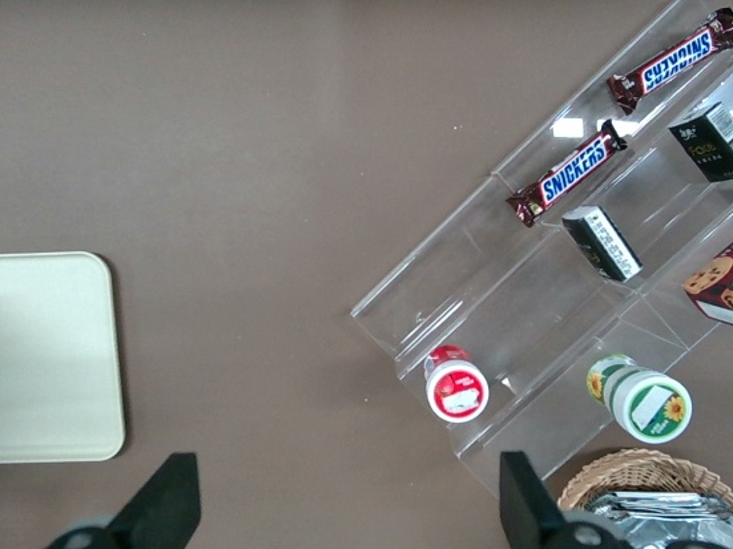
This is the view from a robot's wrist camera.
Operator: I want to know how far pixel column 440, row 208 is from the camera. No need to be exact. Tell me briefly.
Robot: Depth: 609 mm.
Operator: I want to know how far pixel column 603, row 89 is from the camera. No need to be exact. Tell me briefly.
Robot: Depth: 579 mm.
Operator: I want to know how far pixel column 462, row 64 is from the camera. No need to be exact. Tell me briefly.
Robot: Depth: 591 mm.
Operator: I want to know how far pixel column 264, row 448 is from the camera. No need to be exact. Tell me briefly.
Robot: Depth: 648 mm.
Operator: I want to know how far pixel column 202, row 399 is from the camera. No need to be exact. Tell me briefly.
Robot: Depth: 646 mm.
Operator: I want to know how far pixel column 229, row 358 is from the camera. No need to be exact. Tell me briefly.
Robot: Depth: 640 mm.
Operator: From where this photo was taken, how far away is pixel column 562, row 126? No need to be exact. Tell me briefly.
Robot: Depth: 587 mm.
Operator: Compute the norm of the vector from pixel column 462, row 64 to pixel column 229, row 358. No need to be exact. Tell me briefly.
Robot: Best guess: 436 mm.
